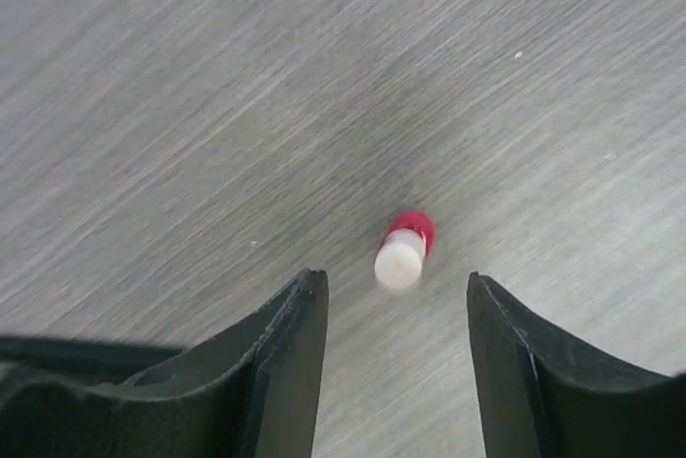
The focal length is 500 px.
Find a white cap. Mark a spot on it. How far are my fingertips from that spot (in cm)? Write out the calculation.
Where the fingertips would meet: pixel (397, 283), depth: about 14.9 cm
White cap: pixel (401, 257), depth: about 15.9 cm
Forward = object depth - fingertip depth = 15.9 - 14.9 = 1.0 cm
Right of the fingertips: about 0.1 cm
Down from the fingertips: about -0.7 cm
Straight-line distance = sqrt(forward^2 + right^2 + down^2) = sqrt(1.0^2 + 0.1^2 + (-0.7)^2) = 1.2 cm
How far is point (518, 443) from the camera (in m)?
0.088
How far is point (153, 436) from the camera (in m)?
0.048
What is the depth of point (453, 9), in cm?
23.2
